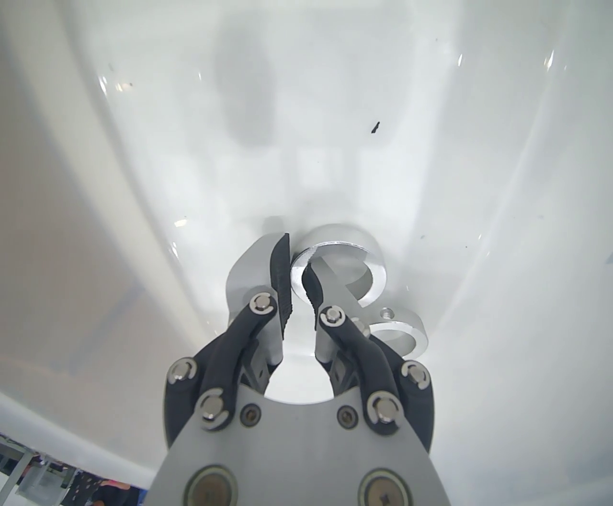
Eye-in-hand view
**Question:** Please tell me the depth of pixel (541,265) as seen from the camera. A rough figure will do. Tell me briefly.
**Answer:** The camera sees pixel (541,265) at a depth of 0.11 m.

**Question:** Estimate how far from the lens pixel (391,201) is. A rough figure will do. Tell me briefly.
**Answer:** Relative to the camera, pixel (391,201) sits at a depth of 0.10 m.

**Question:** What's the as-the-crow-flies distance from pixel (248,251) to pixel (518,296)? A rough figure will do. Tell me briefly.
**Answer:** As the crow flies, pixel (248,251) to pixel (518,296) is 0.16 m.

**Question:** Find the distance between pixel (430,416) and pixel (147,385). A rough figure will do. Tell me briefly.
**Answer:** As the crow flies, pixel (430,416) to pixel (147,385) is 0.18 m.

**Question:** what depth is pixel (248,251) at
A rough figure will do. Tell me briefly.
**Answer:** From the viewpoint of this photo, pixel (248,251) is 0.11 m away.

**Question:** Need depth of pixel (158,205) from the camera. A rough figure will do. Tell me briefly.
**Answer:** Measured from the camera, pixel (158,205) is 0.12 m away.

